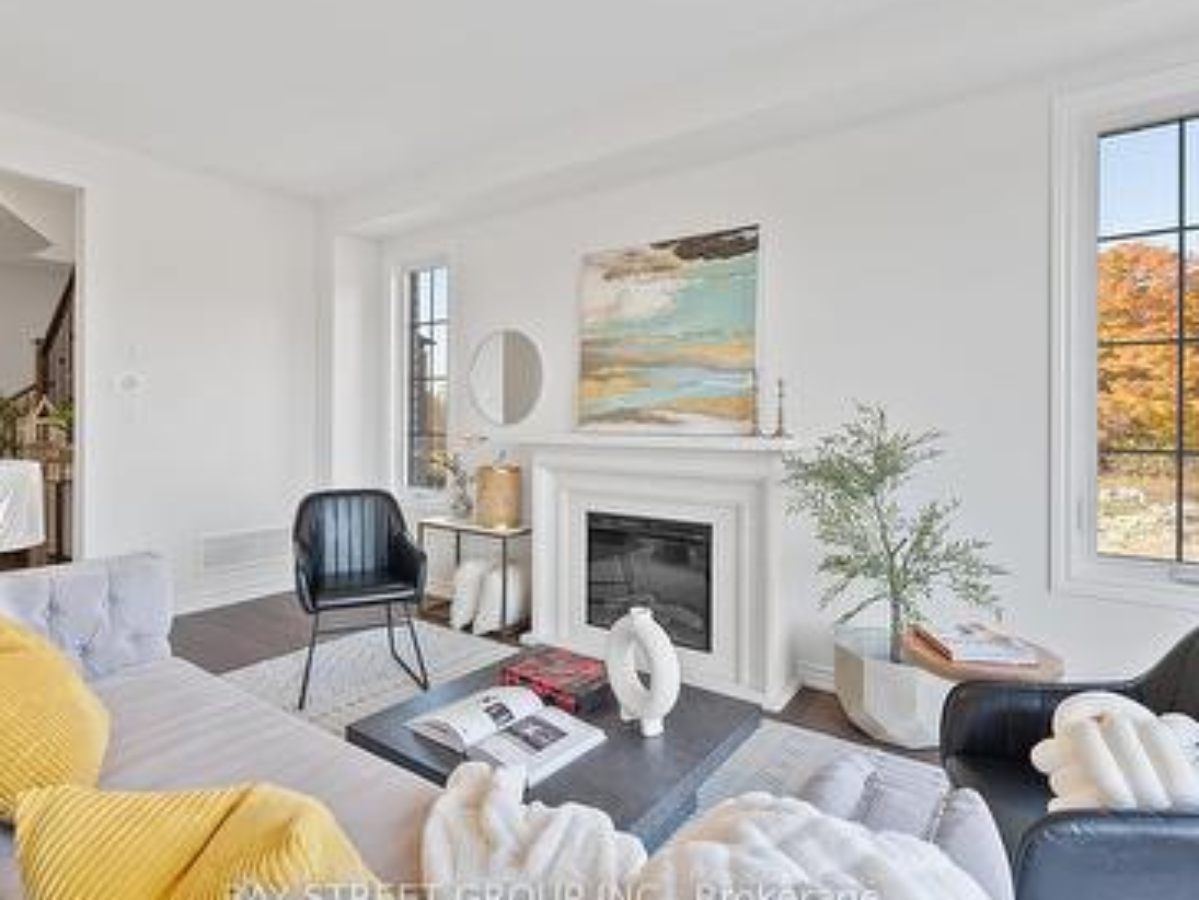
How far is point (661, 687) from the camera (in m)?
1.774
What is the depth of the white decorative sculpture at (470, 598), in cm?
380.5
